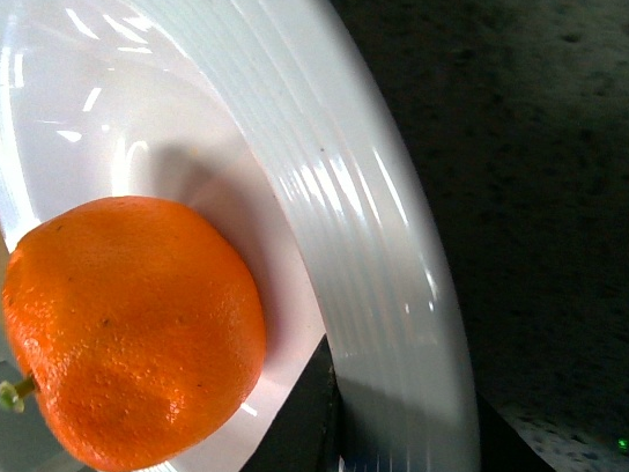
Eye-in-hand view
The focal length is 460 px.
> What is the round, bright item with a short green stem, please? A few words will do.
An orange citrus fruit
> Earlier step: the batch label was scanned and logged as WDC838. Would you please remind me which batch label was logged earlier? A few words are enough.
Batch label WDC838
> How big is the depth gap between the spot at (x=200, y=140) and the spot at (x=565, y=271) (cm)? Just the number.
4.5
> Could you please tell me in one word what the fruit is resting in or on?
Bowl
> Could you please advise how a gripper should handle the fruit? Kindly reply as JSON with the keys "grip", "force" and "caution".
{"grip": "close evenly around the sides of the fruit", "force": "gentle", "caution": "avoid squeezing hard enough to bruise it or pulling on the stem"}
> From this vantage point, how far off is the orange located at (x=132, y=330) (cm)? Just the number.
10.6
